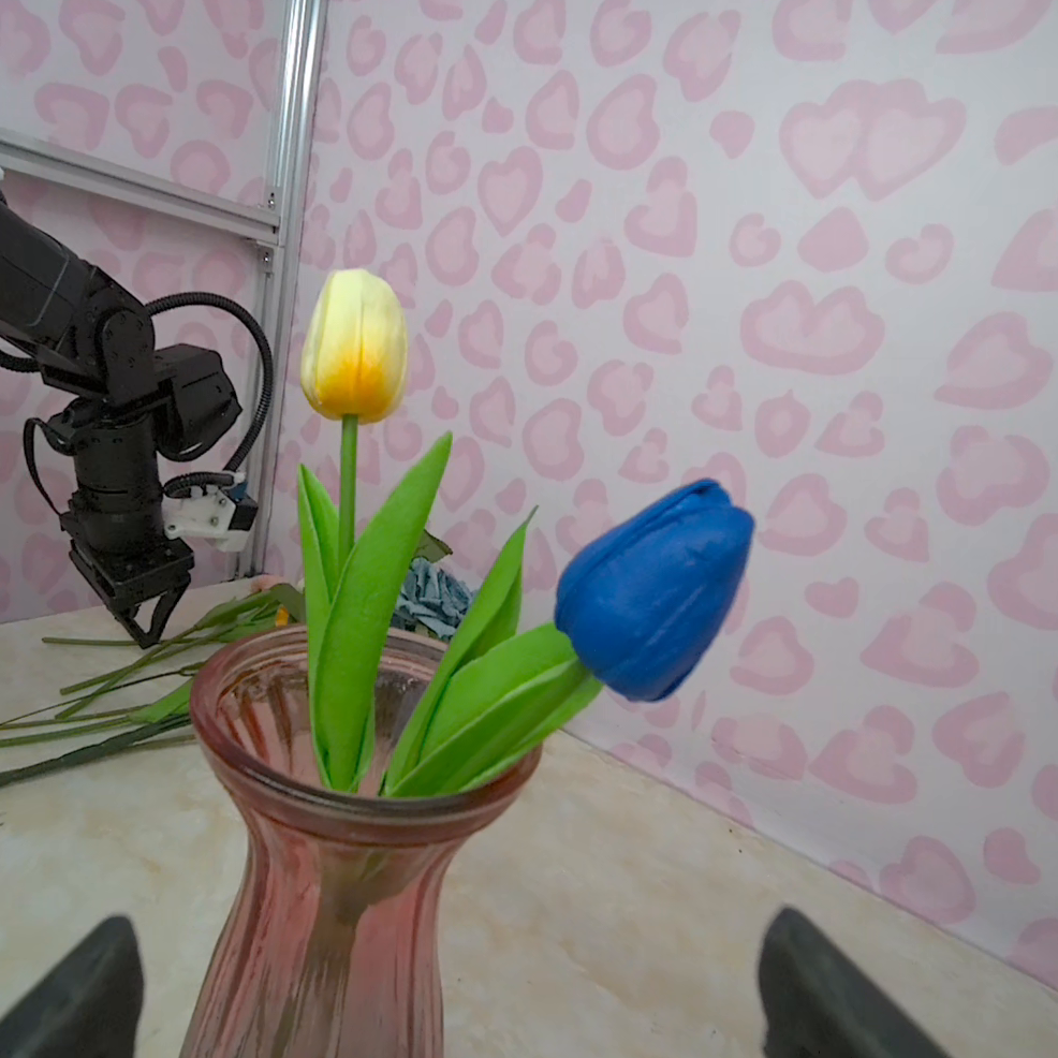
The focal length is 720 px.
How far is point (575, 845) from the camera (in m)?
0.522
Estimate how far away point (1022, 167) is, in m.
0.480
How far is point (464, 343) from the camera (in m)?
0.751
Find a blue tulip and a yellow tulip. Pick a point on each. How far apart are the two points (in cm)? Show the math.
Blue tulip: at (654, 592), depth ≈ 14.1 cm
Yellow tulip: at (354, 344), depth ≈ 21.7 cm
Difference across the image ≈ 9.4 cm
Depth difference = 21.7 − 14.1 = 7.6 cm
Distance = √(difference across the image² + depth difference²) = √(9.4² + 7.6²) = 12.1 cm
